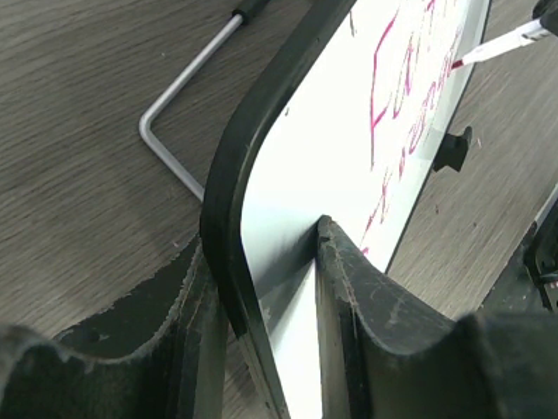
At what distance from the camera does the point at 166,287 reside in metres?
0.097

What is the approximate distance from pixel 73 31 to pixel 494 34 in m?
0.379

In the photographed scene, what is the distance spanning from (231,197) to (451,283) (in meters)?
0.325

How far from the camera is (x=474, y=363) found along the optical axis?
0.122 feet

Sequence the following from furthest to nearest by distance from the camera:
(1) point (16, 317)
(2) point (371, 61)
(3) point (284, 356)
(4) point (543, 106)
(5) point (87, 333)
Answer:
(4) point (543, 106) → (1) point (16, 317) → (3) point (284, 356) → (2) point (371, 61) → (5) point (87, 333)

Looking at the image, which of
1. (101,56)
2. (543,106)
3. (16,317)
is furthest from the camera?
(543,106)

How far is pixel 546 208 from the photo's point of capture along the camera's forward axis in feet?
1.651

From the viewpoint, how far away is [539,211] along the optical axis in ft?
1.621

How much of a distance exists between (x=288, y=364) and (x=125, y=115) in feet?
0.412

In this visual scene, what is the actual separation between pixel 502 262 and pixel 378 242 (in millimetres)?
232

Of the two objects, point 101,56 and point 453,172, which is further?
point 453,172

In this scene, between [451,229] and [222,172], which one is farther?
[451,229]

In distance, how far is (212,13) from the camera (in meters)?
0.266

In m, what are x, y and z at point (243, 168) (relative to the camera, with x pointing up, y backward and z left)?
(0.007, -0.093, 0.006)

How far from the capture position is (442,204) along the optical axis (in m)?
0.388

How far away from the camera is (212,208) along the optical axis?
96mm

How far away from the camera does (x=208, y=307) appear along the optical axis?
0.326 ft

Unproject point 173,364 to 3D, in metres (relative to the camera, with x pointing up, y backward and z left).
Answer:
(-0.019, -0.069, 0.013)

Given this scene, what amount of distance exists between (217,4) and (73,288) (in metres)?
0.151

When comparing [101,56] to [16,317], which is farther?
[101,56]

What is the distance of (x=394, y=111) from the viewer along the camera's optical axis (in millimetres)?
188

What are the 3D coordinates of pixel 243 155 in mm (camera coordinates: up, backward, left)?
(9, -92, 6)

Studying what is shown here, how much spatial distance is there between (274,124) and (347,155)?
0.058 m
